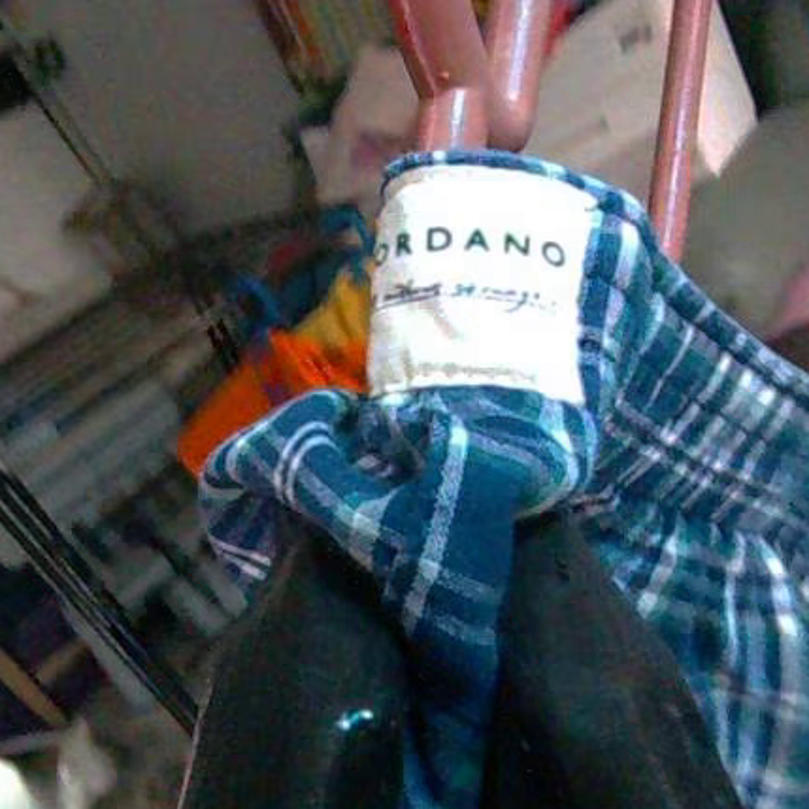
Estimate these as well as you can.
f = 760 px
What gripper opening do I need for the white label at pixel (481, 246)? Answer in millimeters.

Approximately 21 millimeters

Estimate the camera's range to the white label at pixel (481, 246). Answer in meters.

Approximately 0.076 meters

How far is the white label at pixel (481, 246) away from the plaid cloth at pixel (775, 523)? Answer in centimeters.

Approximately 8.8 centimeters

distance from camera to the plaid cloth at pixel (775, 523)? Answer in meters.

Approximately 0.132 meters

